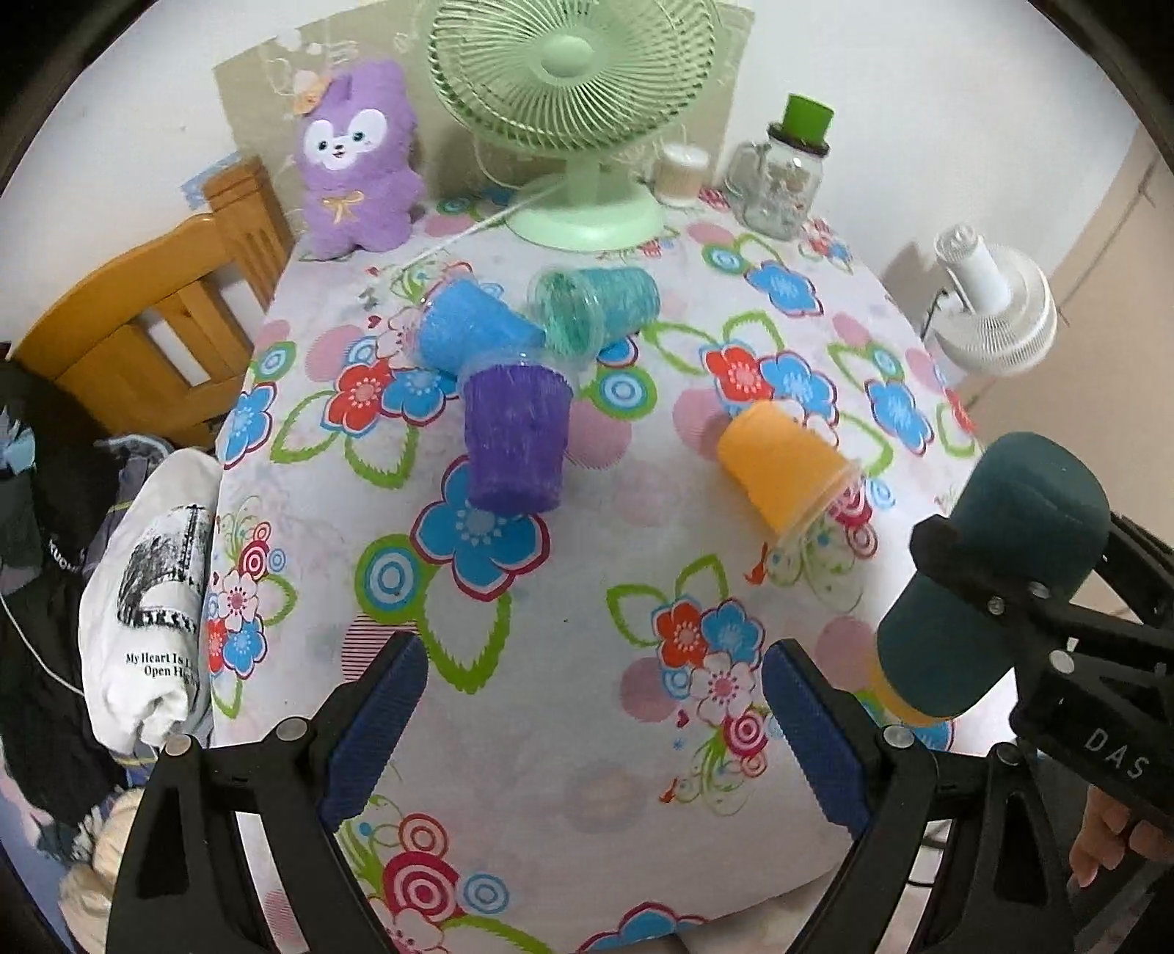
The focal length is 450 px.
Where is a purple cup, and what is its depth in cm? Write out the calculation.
Location: (517, 439)
Opposite edges: (465, 441), (569, 437)
Size in pixels = √((569 − 465)² + (441 − 437)²) = 104 px
Actual size ≈ 5.9 cm
Depth = focal length × actual size / size in pixels = 450 × 5.9 / 104 = 25.5 cm
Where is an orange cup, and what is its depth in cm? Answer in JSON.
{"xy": [785, 461], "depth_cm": 24.1}
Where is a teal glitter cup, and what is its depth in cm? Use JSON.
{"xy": [599, 304], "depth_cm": 27.4}
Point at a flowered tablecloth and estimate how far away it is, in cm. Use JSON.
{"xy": [557, 624], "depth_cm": 25.4}
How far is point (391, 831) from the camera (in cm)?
19.5
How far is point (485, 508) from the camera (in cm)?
26.0
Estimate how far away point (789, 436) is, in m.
0.25
